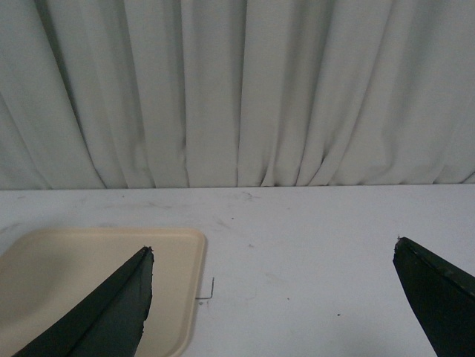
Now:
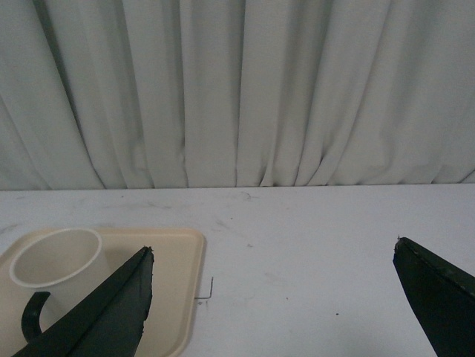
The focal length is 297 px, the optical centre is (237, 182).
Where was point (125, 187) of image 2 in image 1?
[126, 186]
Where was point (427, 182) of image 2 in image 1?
[429, 182]
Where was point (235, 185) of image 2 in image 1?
[236, 185]
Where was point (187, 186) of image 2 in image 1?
[188, 186]
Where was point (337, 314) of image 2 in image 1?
[338, 314]
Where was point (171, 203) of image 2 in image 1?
[172, 203]
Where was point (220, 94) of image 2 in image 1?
[222, 93]
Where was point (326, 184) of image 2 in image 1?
[328, 184]
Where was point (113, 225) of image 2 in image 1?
[114, 225]
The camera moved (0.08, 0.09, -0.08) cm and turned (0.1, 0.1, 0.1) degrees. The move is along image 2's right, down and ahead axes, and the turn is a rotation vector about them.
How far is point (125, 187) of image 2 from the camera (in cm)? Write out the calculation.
Match in image 1: (126, 186)
Lens distortion: small
Corrected for the turn = (126, 186) rotated by (-0.1, -0.1, -0.1) degrees = (125, 187)
Shift in x = 125 − 125 = 0 px, too small to triangulate
Depth ≈ 62.7 cm
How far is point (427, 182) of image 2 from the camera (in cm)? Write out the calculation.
Match in image 1: (429, 182)
Lens distortion: small
Corrected for the turn = (429, 182) rotated by (-0.1, -0.1, -0.1) degrees = (428, 182)
Shift in x = 428 − 427 = 1 px, too small to triangulate
Depth ≈ 64.0 cm
